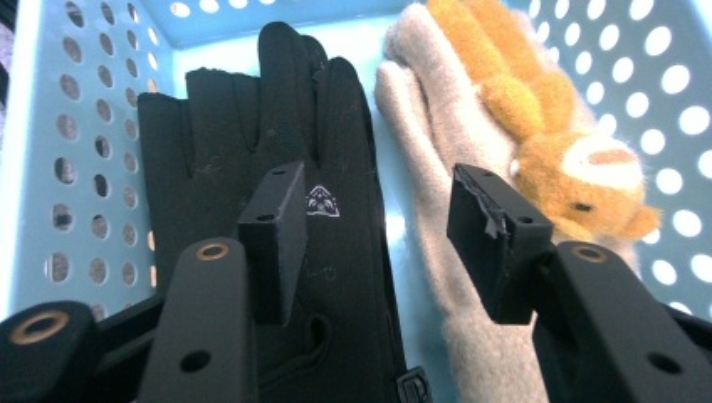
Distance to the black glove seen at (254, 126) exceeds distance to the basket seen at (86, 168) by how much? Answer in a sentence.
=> Along the viewing axis, the black glove seen at (254, 126) lies beyond the basket seen at (86, 168) by 1.0 inches.
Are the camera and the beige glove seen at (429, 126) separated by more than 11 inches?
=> No.
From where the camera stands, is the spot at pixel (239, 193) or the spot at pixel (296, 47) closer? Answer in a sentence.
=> Measured from the camera, the closer of the spot at pixel (239, 193) and the spot at pixel (296, 47) is the spot at pixel (239, 193).
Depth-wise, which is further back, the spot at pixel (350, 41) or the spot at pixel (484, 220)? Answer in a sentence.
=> When the spot at pixel (350, 41) and the spot at pixel (484, 220) are compared by camera distance, the farther is the spot at pixel (350, 41).
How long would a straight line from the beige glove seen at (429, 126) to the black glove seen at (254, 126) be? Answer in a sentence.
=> The distance of the beige glove seen at (429, 126) from the black glove seen at (254, 126) is about 2.9 inches.
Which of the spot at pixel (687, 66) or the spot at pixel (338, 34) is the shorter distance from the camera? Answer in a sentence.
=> Of the spot at pixel (687, 66) and the spot at pixel (338, 34), nearest the camera position is the spot at pixel (687, 66).
